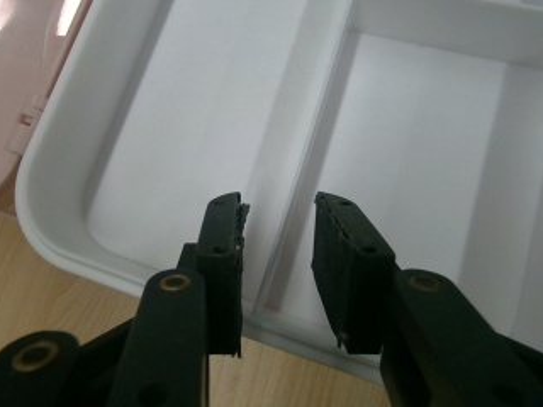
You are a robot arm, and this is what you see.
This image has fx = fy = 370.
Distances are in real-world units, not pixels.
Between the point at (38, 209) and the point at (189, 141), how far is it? 5.9 centimetres.
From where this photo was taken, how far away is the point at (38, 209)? 10.9 centimetres.
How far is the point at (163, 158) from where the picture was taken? 14.1 centimetres.
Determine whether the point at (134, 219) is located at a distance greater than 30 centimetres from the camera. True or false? False.
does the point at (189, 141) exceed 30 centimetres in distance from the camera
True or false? False.
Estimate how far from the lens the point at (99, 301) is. 22.3 centimetres.
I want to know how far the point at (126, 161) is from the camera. 14.0 centimetres.
